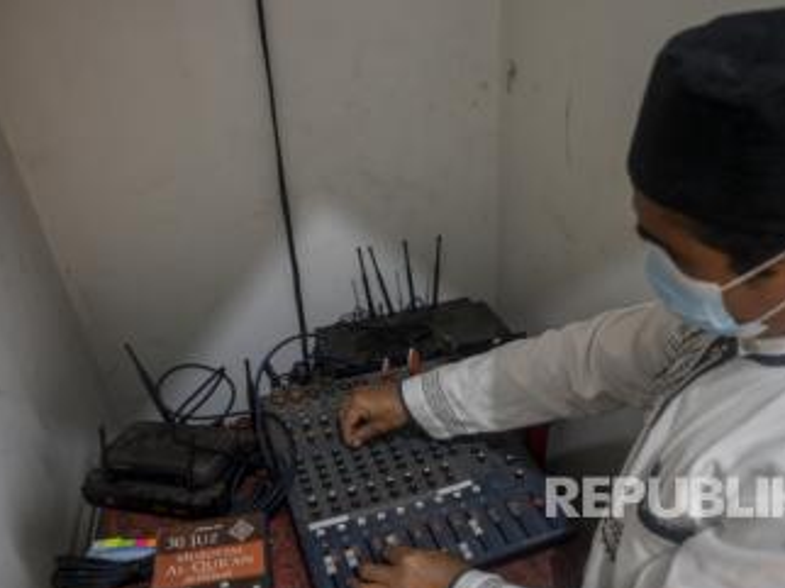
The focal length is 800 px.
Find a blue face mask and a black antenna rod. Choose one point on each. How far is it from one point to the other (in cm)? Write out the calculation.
Blue face mask: at (708, 294), depth ≈ 76.0 cm
Black antenna rod: at (149, 384), depth ≈ 124.5 cm
Gap in the image plane ≈ 73.2 cm
Depth gap = 124.5 - 76.0 = 48.5 cm
Total distance = √(gap in the image plane² + depth gap²) = √(73.2² + 48.5²) = 87.8 cm
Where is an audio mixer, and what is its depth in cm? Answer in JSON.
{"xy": [403, 494], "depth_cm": 106.9}
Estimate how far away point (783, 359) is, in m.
0.764
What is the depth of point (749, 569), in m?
0.710
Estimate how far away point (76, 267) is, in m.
1.323
